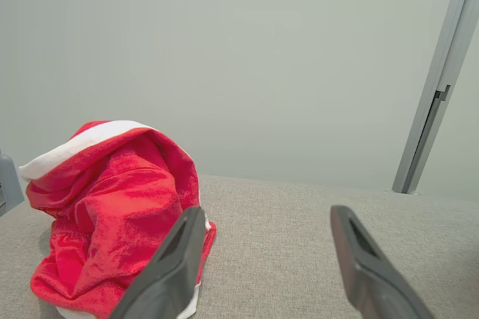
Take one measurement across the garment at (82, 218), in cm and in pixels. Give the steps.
Real span ≈ 14.0 cm
Edges: (30, 284), (155, 129)
Span in the image = sqrt((155 - 30)^2 + (284 - 129)^2) = 199 px
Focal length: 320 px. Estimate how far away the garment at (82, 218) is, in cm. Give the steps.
Distance = focal length * real span / span in the image = 320 * 14.0 / 199 = 22.5 cm
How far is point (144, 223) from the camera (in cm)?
22.0
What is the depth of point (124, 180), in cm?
23.3
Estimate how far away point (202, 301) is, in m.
0.250
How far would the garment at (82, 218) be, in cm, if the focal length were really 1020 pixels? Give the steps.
Distance = focal length * real span / span in the image = 1020 * 14.0 / 199 = 71.8 cm
